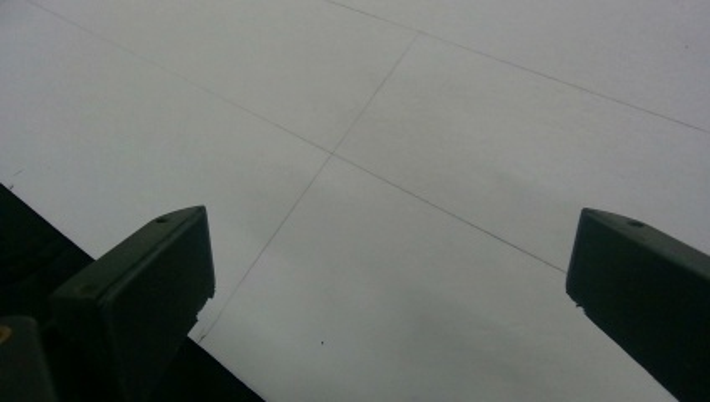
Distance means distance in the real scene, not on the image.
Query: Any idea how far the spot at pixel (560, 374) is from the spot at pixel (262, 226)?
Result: 0.142 m
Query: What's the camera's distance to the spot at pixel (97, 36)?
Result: 0.251 m
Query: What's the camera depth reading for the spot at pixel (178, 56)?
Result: 0.233 m
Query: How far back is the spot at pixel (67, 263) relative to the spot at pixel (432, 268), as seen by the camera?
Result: 0.026 m
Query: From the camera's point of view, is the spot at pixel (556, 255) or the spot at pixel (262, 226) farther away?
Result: the spot at pixel (262, 226)
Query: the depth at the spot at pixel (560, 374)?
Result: 0.140 m
